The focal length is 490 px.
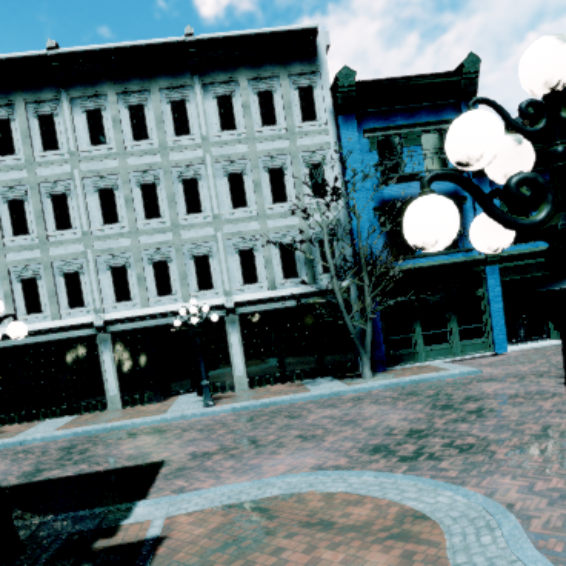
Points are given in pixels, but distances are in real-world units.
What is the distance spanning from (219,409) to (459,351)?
33.4 feet

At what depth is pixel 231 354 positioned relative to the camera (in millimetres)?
19194

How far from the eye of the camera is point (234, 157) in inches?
784

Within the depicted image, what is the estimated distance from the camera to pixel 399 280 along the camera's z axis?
1970 cm

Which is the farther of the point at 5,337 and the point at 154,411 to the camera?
the point at 5,337

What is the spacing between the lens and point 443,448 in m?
8.75

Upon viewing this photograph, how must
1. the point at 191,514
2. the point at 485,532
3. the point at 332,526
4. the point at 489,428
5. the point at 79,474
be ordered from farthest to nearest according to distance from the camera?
the point at 79,474 → the point at 489,428 → the point at 191,514 → the point at 332,526 → the point at 485,532

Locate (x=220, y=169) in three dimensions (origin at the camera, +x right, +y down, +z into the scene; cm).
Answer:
(-246, -431, 1998)

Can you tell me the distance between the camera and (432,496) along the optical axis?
6.54 meters

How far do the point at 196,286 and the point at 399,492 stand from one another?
13.9 m

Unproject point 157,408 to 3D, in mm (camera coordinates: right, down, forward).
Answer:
(-4639, 4668, 17654)

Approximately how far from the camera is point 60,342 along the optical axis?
737 inches

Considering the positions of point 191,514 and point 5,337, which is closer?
point 191,514

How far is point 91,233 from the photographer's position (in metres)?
19.2

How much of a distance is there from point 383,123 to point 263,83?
4.93m

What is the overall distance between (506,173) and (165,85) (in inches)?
764

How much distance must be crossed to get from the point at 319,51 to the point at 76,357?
603 inches

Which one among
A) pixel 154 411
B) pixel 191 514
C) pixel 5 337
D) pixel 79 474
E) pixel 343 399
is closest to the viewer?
pixel 191 514

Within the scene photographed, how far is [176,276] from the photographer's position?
1944 cm

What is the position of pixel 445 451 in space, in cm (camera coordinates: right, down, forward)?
(291, 304, 856)

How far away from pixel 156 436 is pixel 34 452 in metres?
3.47

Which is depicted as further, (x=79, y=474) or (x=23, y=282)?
(x=23, y=282)

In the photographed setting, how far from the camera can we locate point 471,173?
20241 mm
